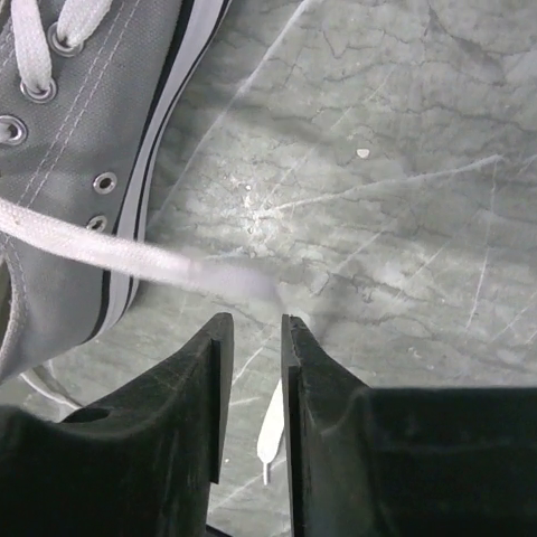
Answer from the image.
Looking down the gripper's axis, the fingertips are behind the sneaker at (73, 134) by 4.5 cm.
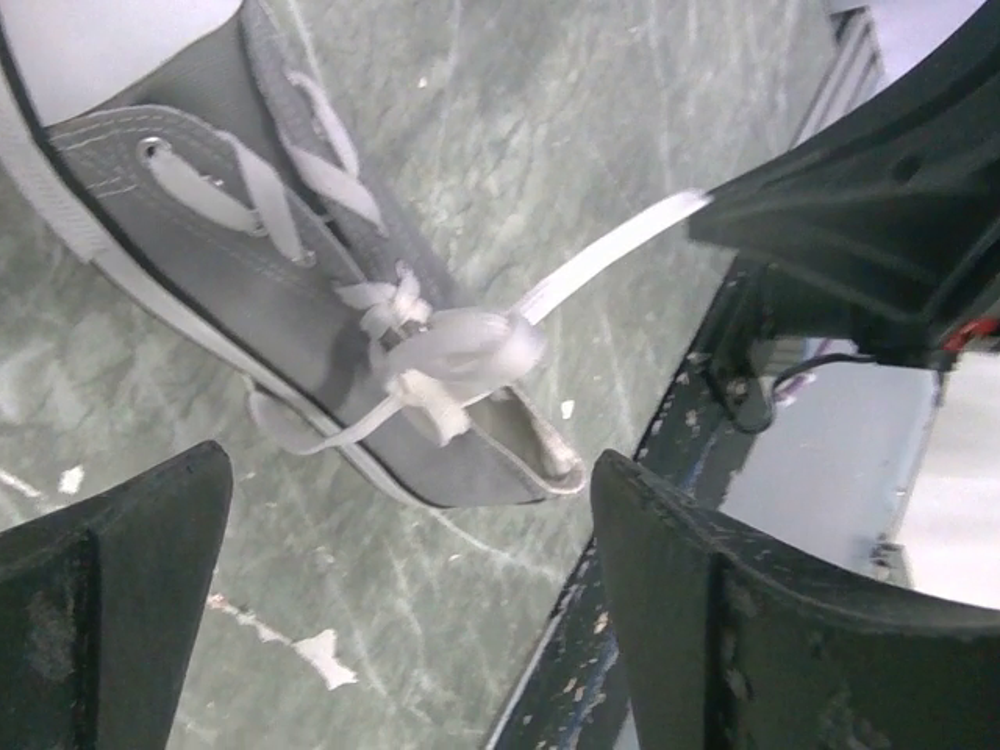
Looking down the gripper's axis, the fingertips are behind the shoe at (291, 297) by 6.9 cm.
